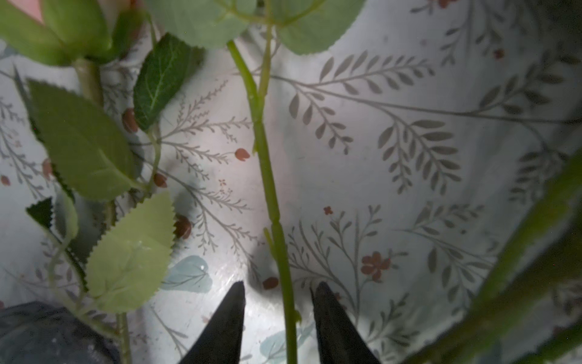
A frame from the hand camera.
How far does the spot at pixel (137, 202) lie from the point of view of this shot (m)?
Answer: 0.105m
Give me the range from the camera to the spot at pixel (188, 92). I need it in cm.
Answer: 9.8cm
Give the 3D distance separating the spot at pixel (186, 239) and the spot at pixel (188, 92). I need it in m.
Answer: 0.069m
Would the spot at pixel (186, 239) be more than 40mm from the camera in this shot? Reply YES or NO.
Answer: YES
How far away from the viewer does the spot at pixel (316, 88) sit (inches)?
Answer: 3.6in
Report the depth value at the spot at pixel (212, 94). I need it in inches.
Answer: 3.8in
